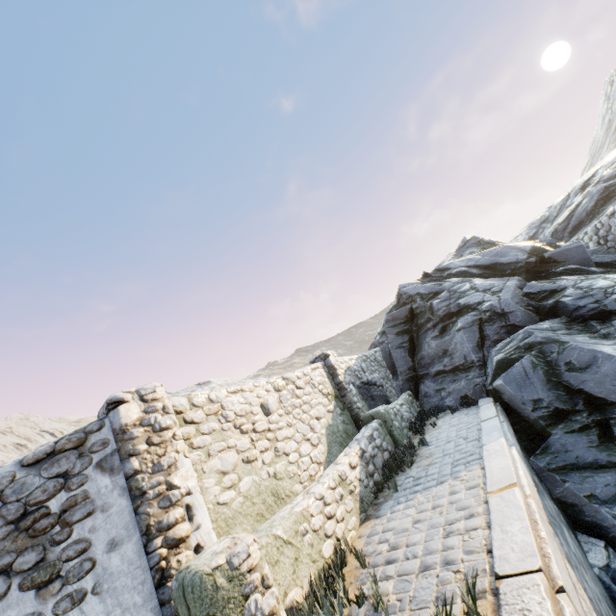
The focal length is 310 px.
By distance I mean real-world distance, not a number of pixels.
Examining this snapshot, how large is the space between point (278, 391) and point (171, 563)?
3.55 meters

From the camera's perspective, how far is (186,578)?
9.25 ft

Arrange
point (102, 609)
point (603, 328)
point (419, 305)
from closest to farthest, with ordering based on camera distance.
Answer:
point (102, 609) → point (603, 328) → point (419, 305)

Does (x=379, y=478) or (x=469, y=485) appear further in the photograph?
(x=379, y=478)

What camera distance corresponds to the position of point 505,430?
5812 mm

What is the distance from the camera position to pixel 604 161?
17531mm

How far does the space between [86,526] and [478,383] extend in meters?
8.67

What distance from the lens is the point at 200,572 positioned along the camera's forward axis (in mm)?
2760

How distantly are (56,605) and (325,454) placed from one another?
4639 mm

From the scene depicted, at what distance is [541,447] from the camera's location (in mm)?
6473

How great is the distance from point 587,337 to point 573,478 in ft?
9.97

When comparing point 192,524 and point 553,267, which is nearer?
point 192,524

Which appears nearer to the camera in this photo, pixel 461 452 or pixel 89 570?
pixel 89 570

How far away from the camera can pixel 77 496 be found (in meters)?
3.46

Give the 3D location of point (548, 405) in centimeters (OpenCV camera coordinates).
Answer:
(523, 213, 671)

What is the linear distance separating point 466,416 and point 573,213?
45.6ft

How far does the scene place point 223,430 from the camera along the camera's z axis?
4914 millimetres

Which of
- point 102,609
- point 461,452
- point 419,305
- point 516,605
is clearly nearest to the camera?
point 516,605

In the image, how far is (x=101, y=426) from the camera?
3.71 m

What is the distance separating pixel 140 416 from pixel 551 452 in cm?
774

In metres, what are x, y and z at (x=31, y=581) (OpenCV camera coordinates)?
(-2.87, 2.84, 3.20)

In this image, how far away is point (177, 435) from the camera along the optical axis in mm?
4004

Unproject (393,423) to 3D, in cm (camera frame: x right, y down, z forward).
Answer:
(222, 300, 804)
